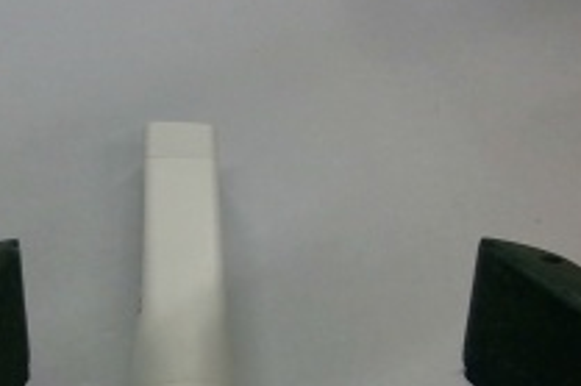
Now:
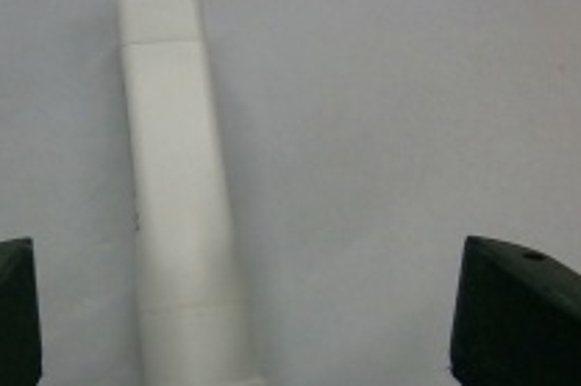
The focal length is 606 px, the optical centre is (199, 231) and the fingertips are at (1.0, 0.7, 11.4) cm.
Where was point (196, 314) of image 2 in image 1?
out of view
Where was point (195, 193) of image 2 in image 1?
[196, 281]
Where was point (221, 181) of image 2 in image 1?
[219, 271]
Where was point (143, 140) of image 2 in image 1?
[153, 233]
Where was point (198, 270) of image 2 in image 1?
[191, 349]
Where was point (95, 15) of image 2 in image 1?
[127, 140]
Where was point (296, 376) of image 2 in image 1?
out of view
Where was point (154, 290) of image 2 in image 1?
[147, 365]
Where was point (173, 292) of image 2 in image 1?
[165, 368]
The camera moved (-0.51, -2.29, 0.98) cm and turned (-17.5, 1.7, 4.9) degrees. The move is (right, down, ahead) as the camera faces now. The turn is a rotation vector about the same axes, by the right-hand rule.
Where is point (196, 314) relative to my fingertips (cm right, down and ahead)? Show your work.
Same point in image 1: out of view, so can't triangulate
Depth: about 12.2 cm
Right of the camera = (x - centre x) * depth / focal length = (196 - 199) * 12.2 / 606 = -0.1 cm
Down from the camera = (y - centre y) * depth / focal length = (314 - 231) * 12.2 / 606 = 1.7 cm
From the fingertips = (right, down, depth) - fingertips = (-0.1, 1.7, 12.2) - (1.0, 0.7, 11.4) = (-1.1, 1.0, 0.8) cm
Between the fingers? maybe
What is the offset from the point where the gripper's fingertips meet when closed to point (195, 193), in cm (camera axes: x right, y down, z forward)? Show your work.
Same point in image 1: (196, 281)
Lens distortion: small
Without the rotation = (196, 281) rotated by (17.5, -1.7, -4.9) degrees = (174, 95)
Disparity in y = 95 - 193 = -98 px
Pixels from centre = 95 - 231 = -136 px
Depth = (focal length * move down - pixels from centre * move ahead) / disparity = (606 * (-2.29) - (-136) * 0.98) / (-98) = (-1387.74 - (-133.28)) / (-98) = -1254.46 / (-98) = 12.8 cm
Right of the camera = (x - centre x) * depth / focal length = (195 - 199) * 12.8 / 606 = -0.1 cm
Down from the camera = (y - centre y) * depth / focal length = (193 - 231) * 12.8 / 606 = -0.8 cm
From the fingertips = (right, down, depth) - fingertips = (-0.1, -0.8, 12.8) - (1.0, 0.7, 11.4) = (-1.1, -1.5, 1.4) cm
Between the fingers? no
